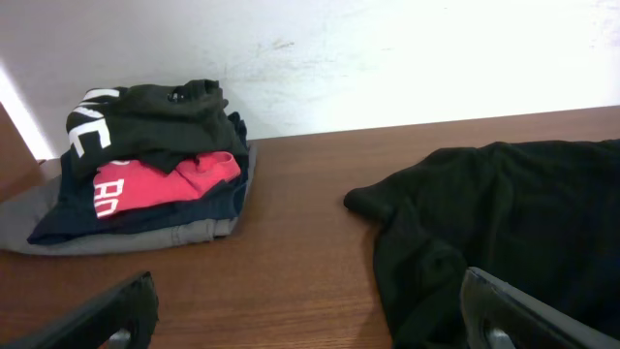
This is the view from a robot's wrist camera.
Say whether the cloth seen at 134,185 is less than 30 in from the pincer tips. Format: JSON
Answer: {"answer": true}
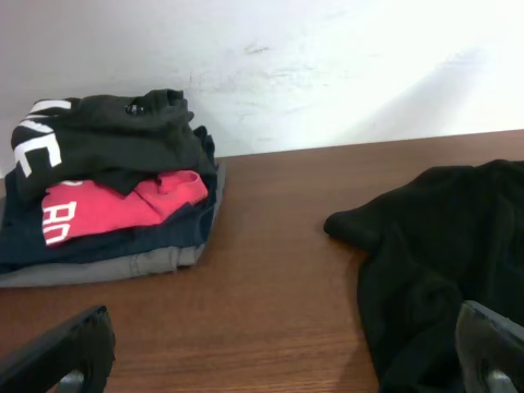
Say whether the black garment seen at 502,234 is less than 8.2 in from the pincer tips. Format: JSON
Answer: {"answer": false}
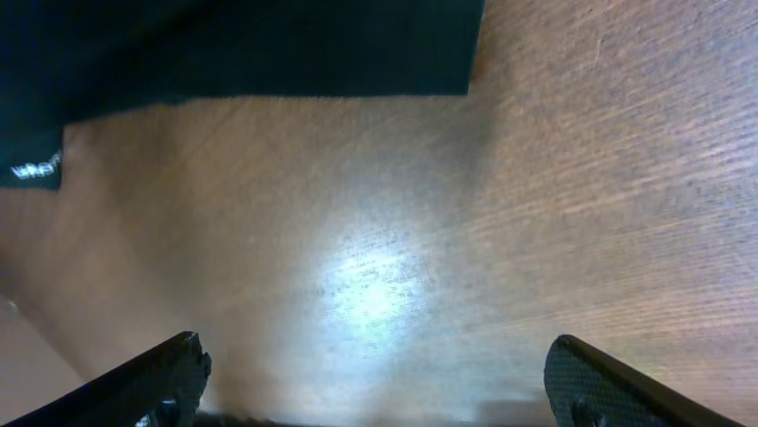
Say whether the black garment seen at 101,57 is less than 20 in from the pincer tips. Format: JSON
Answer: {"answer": true}
